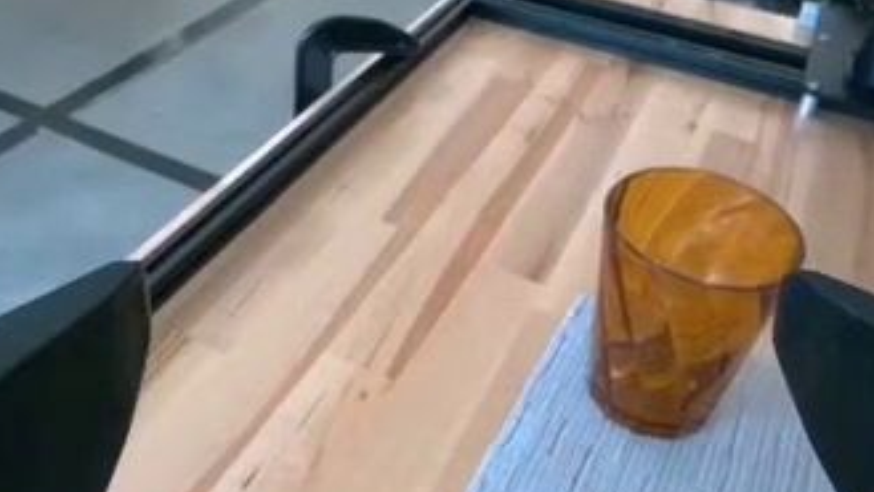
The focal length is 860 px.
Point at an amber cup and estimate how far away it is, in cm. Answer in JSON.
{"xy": [699, 238], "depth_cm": 45.1}
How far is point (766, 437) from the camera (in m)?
0.451
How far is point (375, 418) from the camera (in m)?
0.448
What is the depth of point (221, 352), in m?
0.480
